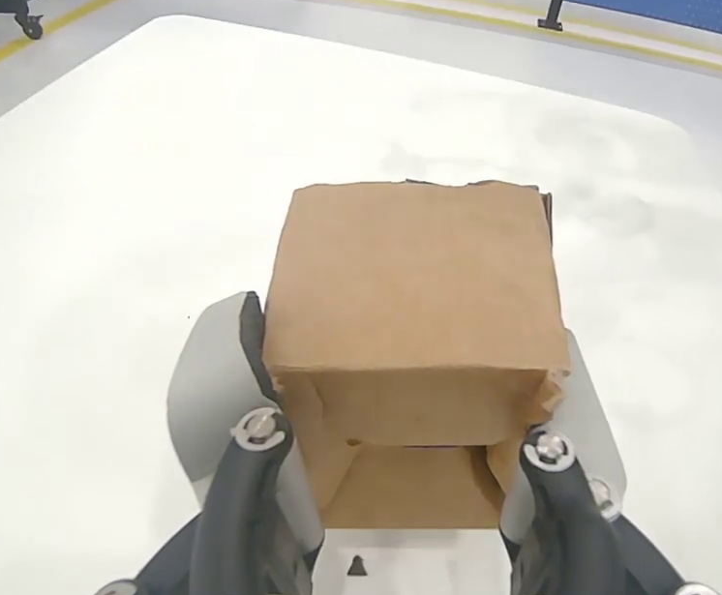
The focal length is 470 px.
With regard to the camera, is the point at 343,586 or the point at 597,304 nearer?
the point at 343,586

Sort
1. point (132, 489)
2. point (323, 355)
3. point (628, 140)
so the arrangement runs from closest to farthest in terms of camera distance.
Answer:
point (323, 355) → point (132, 489) → point (628, 140)

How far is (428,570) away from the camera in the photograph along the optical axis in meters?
0.169

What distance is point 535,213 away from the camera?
0.429 feet

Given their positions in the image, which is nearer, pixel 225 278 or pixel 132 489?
pixel 132 489

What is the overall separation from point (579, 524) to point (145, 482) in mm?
175

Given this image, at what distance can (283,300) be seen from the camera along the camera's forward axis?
0.117m

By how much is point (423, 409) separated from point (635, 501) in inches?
6.03

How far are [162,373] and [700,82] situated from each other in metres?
2.927

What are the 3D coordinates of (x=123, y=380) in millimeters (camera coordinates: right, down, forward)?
(-111, 39, 223)

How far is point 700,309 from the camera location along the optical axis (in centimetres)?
28.4

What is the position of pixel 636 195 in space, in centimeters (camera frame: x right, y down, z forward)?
(23.0, -8.7, 37.1)

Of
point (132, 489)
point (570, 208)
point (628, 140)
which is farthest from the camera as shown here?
point (628, 140)

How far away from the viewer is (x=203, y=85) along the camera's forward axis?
0.439 meters

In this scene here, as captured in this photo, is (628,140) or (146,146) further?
(628,140)

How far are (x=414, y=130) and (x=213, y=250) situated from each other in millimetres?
215

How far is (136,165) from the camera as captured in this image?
13.60 inches

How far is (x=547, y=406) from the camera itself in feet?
0.312

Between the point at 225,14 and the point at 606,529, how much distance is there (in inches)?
109.97

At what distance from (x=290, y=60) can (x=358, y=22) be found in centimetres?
223.7

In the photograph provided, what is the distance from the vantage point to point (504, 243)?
12.4 cm

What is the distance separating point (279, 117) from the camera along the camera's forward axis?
408mm

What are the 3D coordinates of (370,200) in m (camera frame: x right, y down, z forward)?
(0.003, -0.029, 0.141)
